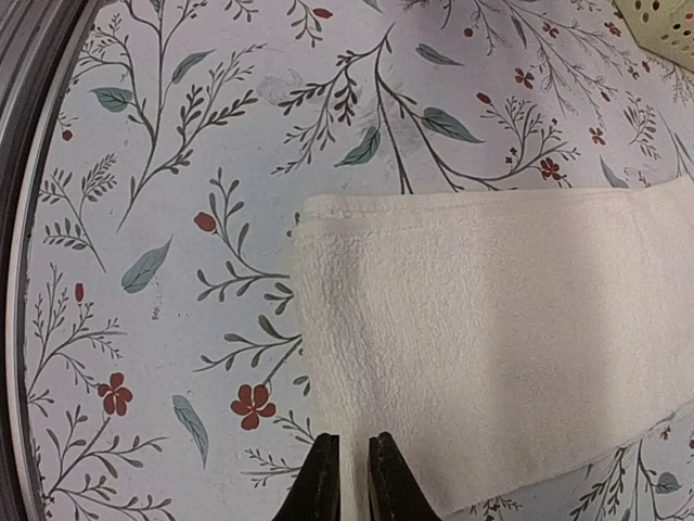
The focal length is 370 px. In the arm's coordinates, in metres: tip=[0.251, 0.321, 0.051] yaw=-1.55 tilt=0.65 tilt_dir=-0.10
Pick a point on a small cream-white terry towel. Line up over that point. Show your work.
Small cream-white terry towel: at (510, 330)
Spot straight below the gripper: (344, 418)
Gap right in the image ≈ 0.070 m
Gap up in the image ≈ 0.030 m
Image right, in the arm's axes = (cos(yaw), sin(yaw)) = (cos(-1.55), sin(-1.55)) = (0.021, -1.000)
Image up, in the arm's axes = (-sin(yaw), cos(yaw)) = (1.000, 0.021)
Move = gap right × image right + gap up × image up = 0.070 × (0.021, -1.000) + 0.030 × (1.000, 0.021) = (0.031, -0.069) m
New position = tip + move = (0.251, 0.321) + (0.031, -0.069) = (0.282, 0.252) m
Distance to move = √(0.031² + (-0.069)²) = 0.076 m
Lined up before the move (within 0.02 m)? 0.076 ≥ 0.02, so no
